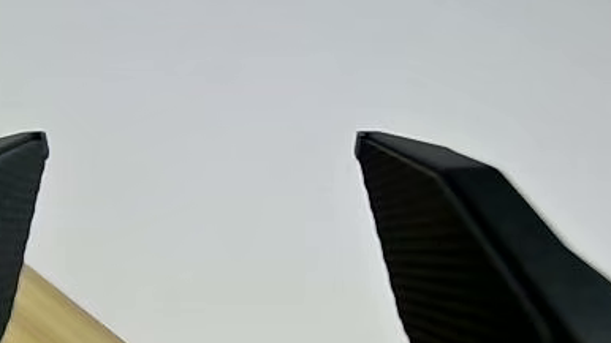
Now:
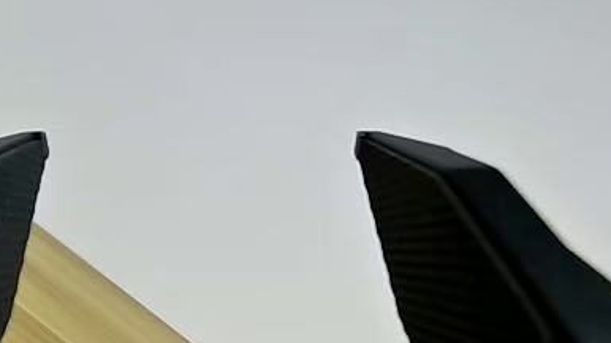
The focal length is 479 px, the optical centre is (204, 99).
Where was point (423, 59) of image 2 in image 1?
[406, 92]
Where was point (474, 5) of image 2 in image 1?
[455, 40]
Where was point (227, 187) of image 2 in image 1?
[212, 219]
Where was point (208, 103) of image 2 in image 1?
[194, 134]
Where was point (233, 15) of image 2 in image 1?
[220, 46]
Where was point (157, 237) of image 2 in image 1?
[141, 271]
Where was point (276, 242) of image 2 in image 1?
[262, 276]
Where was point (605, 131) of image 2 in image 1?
[585, 165]
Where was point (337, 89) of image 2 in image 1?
[323, 121]
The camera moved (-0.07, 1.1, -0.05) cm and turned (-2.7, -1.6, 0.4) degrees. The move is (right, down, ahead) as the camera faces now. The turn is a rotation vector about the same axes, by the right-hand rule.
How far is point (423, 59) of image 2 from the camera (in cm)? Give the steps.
Same point in image 1: (406, 92)
Lens distortion: small
With the camera's turn undone = (406, 92) rotated by (2.7, 1.6, -0.4) degrees = (422, 68)
Disparity in y = 68 − 59 = 9 px, too small to triangulate
Estimated depth ≈ 64.1 cm
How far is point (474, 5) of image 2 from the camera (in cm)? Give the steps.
Same point in image 1: (455, 40)
Lens distortion: small
With the camera's turn undone = (455, 40) rotated by (2.7, 1.6, -0.4) degrees = (474, 14)
Disparity in y = 14 − 5 = 9 px, too small to triangulate
Estimated depth ≈ 63.0 cm
